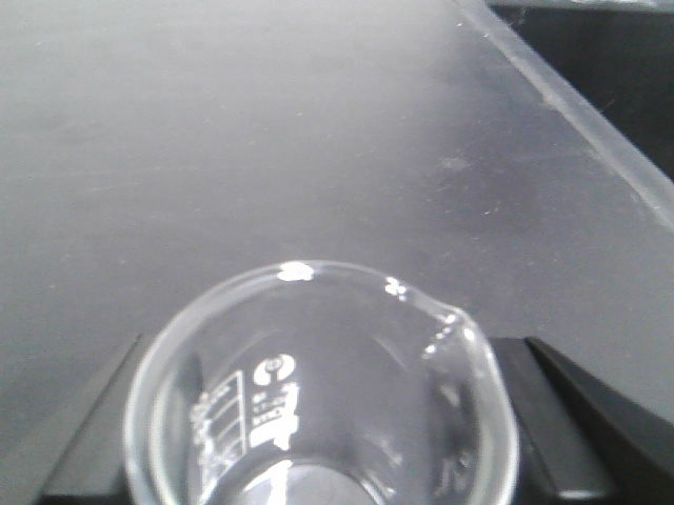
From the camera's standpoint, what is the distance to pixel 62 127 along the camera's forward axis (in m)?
0.251

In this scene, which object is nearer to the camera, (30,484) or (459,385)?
(30,484)

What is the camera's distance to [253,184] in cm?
22.6

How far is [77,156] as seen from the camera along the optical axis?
0.768ft

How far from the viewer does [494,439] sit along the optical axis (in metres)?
0.080

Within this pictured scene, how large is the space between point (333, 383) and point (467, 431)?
3.7 cm

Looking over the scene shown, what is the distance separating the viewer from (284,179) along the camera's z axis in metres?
0.231

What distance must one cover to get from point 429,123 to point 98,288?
7.20 inches

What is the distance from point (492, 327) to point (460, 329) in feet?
0.239

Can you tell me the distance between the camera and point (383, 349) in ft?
0.368

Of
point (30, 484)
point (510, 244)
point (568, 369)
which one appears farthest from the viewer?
point (510, 244)

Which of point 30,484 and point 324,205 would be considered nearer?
point 30,484

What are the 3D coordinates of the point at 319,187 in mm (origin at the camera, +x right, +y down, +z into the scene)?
(-7, -20, 228)

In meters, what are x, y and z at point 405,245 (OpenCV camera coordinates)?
(0.027, 0.004, 0.199)

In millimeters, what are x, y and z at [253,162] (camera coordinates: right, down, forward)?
(-38, -33, 240)

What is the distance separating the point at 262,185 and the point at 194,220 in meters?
0.036

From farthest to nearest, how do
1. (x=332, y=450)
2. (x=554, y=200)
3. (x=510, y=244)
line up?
(x=554, y=200), (x=510, y=244), (x=332, y=450)

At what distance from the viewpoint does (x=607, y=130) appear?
28.0 centimetres

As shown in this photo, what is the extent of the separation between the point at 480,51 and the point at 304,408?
1.006ft

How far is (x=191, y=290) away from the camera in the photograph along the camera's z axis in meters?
0.172

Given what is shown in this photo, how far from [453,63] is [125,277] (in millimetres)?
254

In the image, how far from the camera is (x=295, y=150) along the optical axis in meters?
0.250
